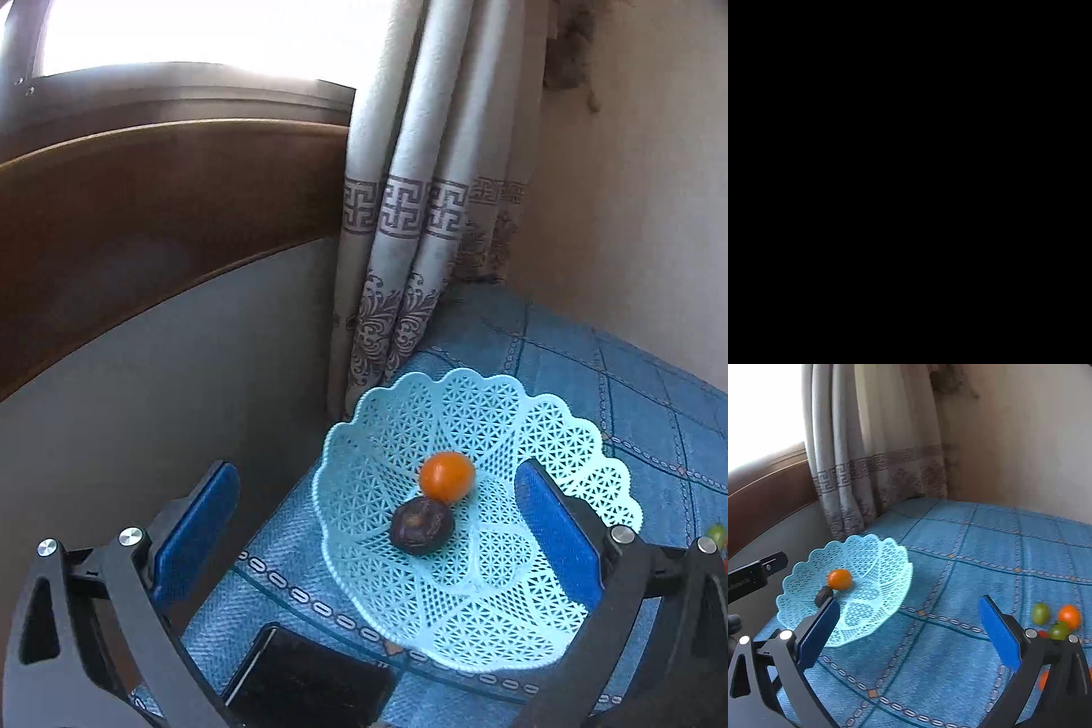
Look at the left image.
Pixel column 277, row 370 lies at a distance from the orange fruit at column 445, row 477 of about 199 mm.
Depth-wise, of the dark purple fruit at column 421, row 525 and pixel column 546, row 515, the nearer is pixel column 546, row 515.
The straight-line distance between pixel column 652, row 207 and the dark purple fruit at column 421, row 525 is 1186 mm.
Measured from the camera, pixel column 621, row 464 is 192 mm away.
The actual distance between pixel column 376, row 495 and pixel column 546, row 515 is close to 152 mm.
